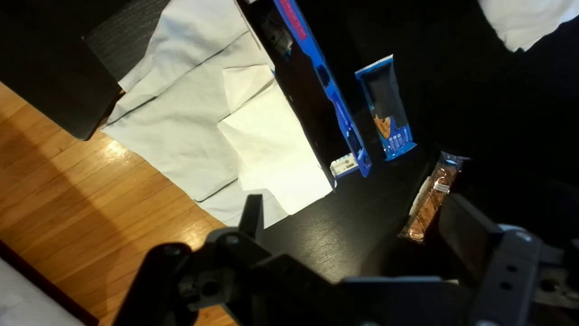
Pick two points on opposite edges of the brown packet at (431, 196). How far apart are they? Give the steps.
Real size ≈ 15.2 cm
Edge pixels: (409, 239), (453, 155)
Apparent size = √((453 − 409)² + (239 − 155)²) = 95 px
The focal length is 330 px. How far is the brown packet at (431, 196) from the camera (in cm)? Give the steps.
Depth = focal length × real size / apparent size = 330 × 15.2 / 95 = 52.8 cm
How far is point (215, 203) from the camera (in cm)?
48.1
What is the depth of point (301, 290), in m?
0.084
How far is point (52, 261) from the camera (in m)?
1.509
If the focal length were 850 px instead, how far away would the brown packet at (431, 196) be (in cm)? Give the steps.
Depth = focal length × real size / apparent size = 850 × 15.2 / 95 = 136.0 cm
